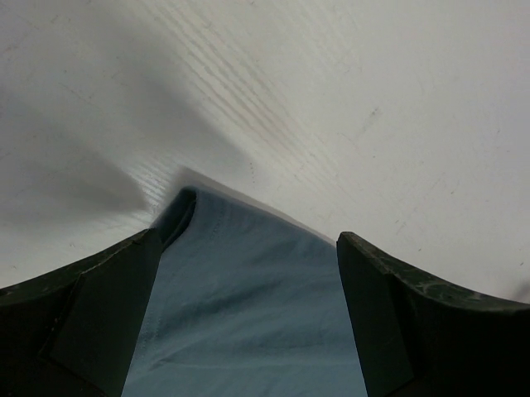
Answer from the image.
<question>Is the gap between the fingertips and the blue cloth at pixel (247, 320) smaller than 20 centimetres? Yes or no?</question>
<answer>yes</answer>
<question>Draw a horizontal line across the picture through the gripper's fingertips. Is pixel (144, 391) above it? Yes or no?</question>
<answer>no</answer>
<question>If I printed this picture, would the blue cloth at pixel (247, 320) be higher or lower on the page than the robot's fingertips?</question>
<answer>lower</answer>
